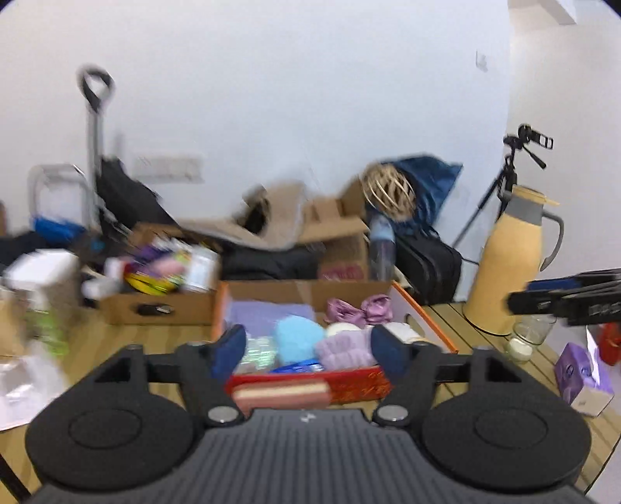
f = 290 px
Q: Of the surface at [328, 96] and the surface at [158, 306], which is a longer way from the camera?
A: surface at [328, 96]
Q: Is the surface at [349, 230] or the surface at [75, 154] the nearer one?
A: surface at [349, 230]
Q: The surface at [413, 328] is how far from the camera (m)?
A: 0.489
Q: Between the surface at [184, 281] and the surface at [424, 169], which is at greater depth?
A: surface at [424, 169]
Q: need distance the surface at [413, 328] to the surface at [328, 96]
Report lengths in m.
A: 0.815
